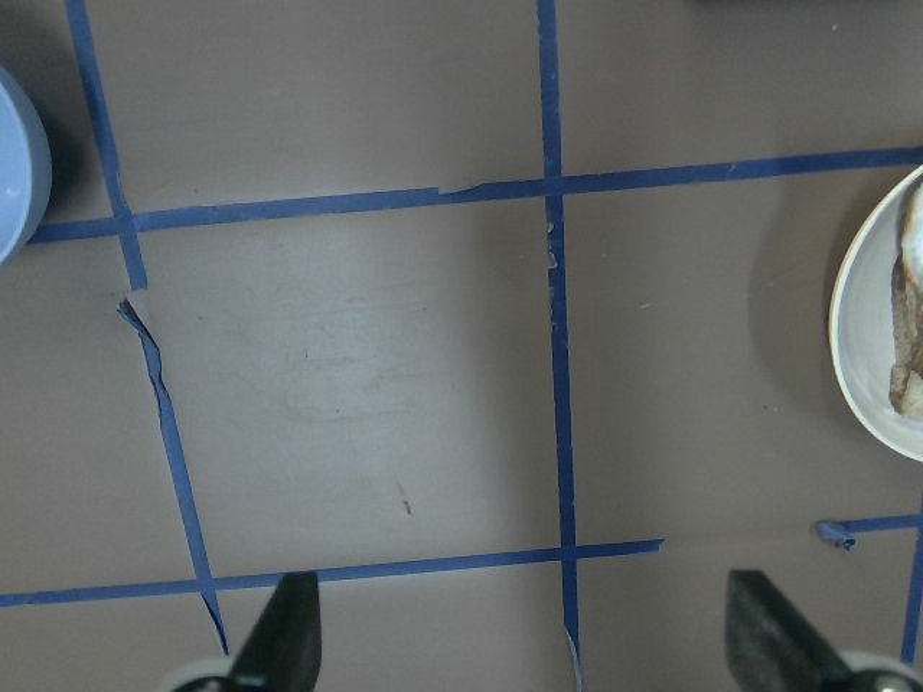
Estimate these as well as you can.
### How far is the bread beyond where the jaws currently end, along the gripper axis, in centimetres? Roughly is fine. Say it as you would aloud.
twenty-four centimetres

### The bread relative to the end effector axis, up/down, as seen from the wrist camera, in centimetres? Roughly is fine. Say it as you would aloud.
up one centimetre

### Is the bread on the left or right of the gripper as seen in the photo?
right

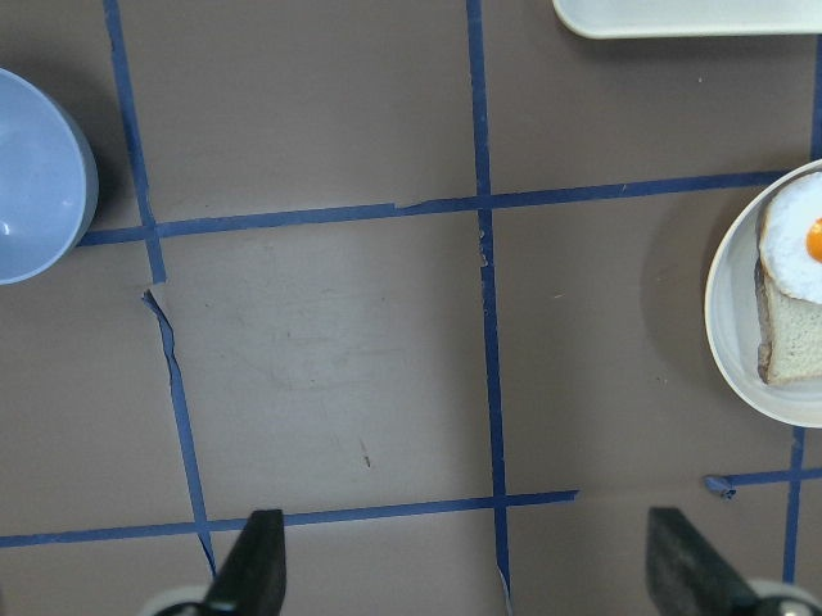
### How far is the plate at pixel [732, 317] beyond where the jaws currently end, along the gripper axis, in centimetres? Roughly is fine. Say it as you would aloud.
twenty-eight centimetres

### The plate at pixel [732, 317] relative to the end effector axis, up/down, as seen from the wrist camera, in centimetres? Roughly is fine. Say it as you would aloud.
up two centimetres

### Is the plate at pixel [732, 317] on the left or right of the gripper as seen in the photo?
right

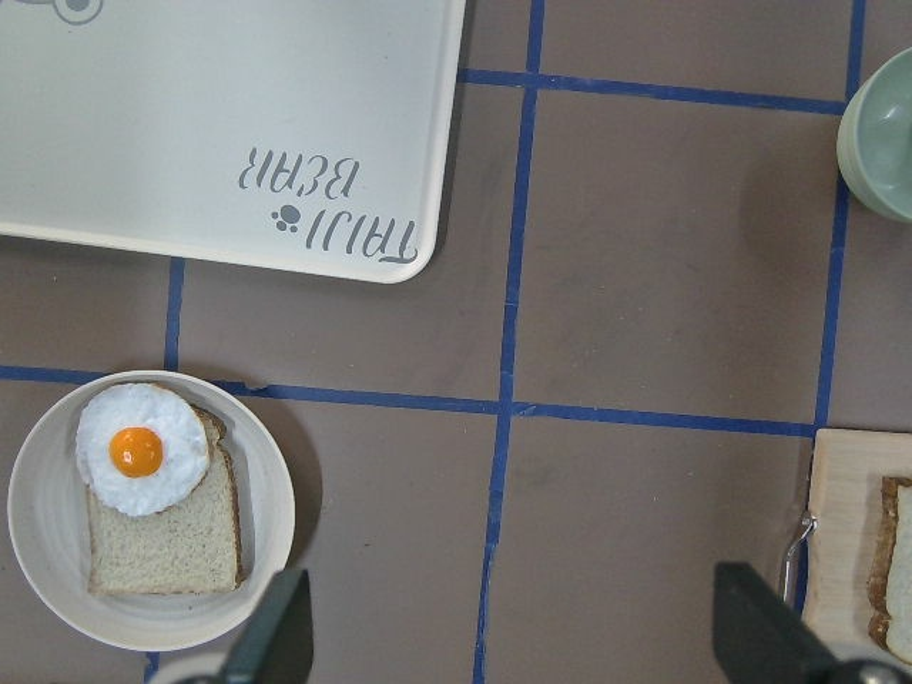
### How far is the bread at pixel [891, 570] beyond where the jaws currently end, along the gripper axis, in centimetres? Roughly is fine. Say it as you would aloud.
thirty centimetres

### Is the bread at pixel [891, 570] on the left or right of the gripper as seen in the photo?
right

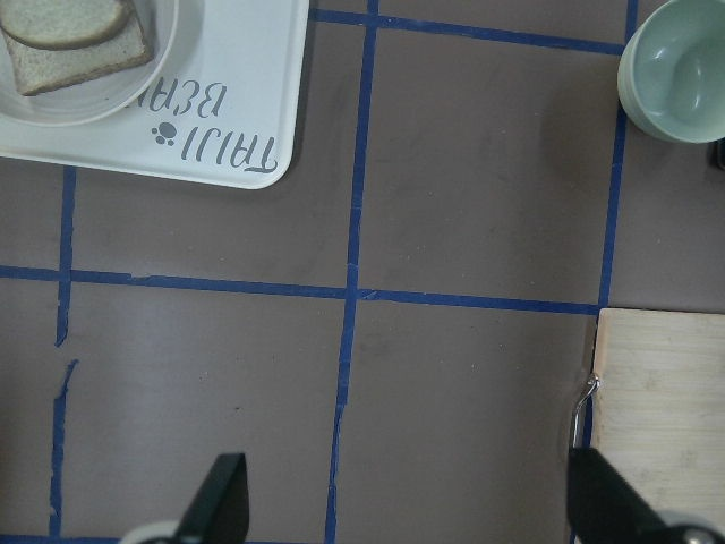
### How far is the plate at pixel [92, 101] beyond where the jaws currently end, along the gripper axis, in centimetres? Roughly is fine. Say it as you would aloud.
thirty centimetres

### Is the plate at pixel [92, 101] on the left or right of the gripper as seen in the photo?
left

